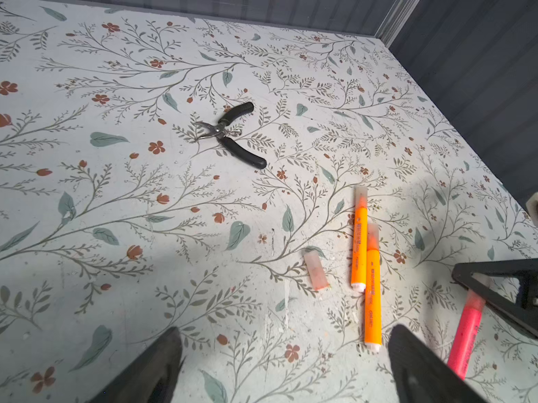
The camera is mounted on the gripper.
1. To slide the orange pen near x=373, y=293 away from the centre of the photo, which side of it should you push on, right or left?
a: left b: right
a
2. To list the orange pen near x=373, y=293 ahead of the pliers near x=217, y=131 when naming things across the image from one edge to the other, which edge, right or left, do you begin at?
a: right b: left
a
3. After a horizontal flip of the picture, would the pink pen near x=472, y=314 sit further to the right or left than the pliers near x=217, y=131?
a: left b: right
a
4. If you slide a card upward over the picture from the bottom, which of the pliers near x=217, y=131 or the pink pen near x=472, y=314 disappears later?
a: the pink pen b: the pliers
b
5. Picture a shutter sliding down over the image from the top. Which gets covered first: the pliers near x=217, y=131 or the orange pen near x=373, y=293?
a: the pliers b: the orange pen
a
